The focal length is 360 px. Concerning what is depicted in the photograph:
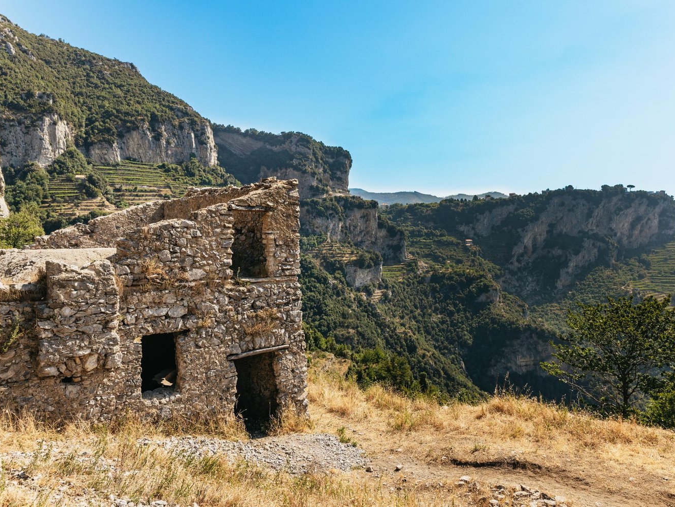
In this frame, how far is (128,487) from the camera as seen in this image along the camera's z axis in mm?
3617

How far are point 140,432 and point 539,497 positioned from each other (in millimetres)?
5616

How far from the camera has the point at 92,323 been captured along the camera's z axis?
512cm

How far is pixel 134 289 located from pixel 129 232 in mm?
885

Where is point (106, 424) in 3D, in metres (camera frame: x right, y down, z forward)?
(-3.42, 2.53, 5.30)

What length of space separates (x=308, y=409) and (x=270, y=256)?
357 centimetres

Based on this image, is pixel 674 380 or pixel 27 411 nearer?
pixel 27 411

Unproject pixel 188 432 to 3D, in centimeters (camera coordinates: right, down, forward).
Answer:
(-248, 297, 595)

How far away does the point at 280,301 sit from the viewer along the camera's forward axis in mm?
7118

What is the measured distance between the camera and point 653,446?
5.88 m

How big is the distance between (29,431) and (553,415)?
8558 millimetres

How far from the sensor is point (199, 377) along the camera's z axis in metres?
6.17

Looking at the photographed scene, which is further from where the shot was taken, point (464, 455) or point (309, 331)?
point (309, 331)

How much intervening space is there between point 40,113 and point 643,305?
99.3m

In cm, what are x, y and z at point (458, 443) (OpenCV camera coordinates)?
(217, 340, 643)

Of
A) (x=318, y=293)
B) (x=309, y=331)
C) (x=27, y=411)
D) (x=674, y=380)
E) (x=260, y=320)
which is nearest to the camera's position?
(x=27, y=411)

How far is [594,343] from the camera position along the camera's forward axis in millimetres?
12224

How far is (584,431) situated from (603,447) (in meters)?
0.56

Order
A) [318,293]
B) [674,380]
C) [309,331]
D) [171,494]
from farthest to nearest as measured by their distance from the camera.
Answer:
[318,293], [309,331], [674,380], [171,494]

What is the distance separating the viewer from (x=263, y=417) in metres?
7.31

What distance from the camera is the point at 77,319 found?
5.01 m

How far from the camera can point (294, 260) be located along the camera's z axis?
24.2 feet

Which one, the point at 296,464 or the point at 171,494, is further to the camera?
the point at 296,464
